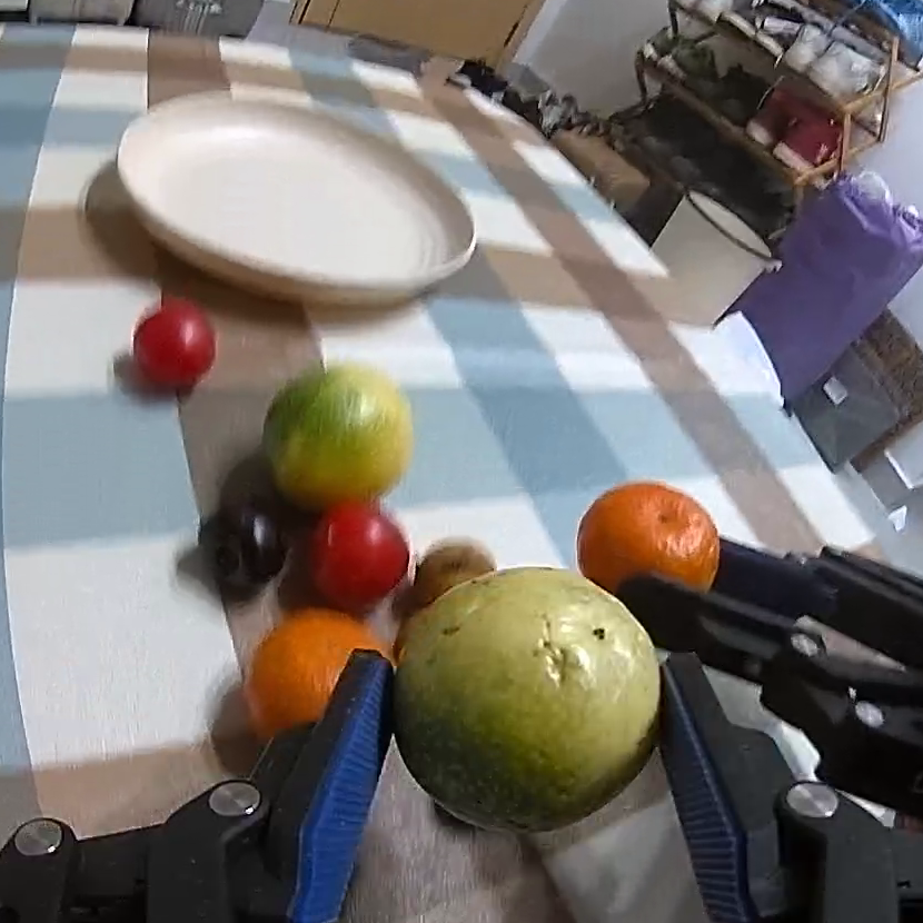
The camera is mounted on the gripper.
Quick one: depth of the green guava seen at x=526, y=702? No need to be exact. 0.10 metres
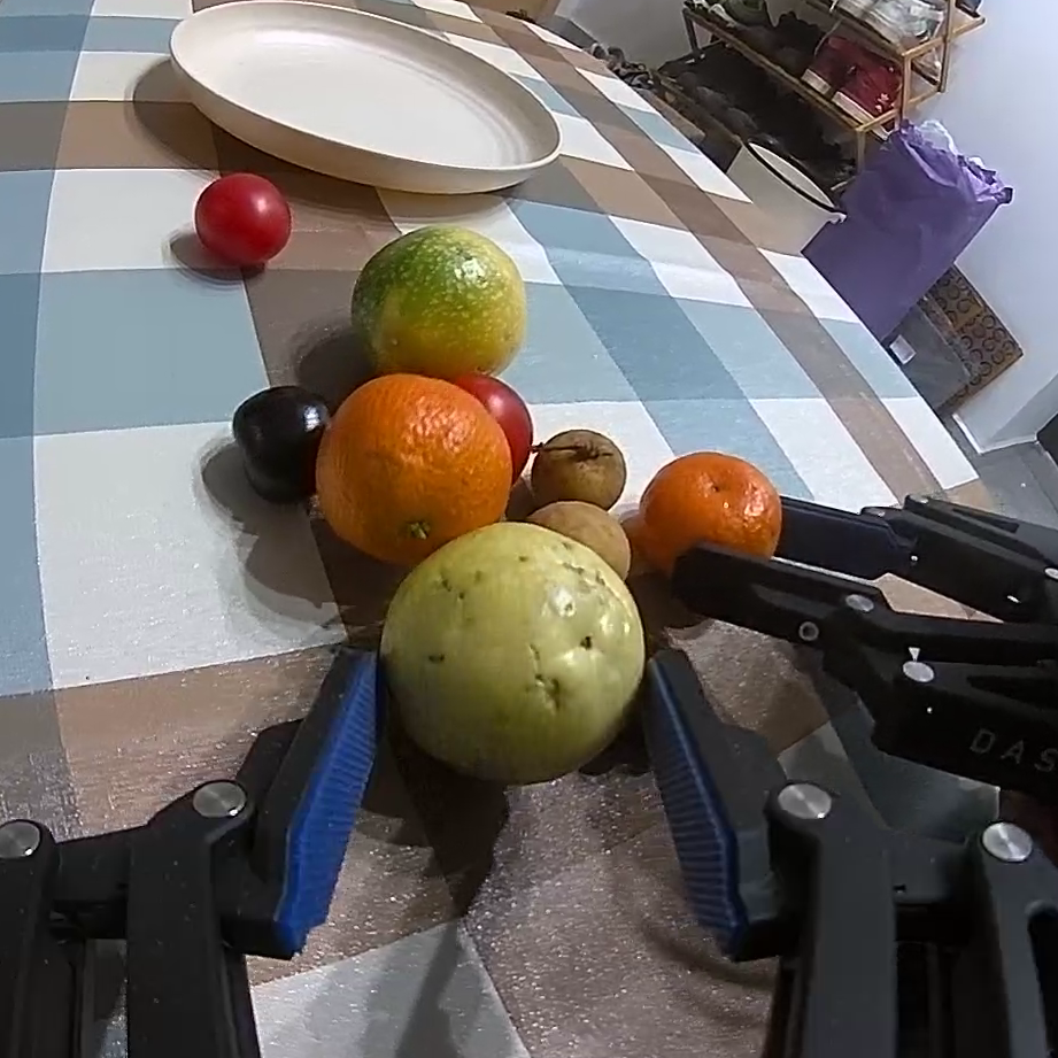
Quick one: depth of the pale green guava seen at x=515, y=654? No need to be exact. 0.10 metres
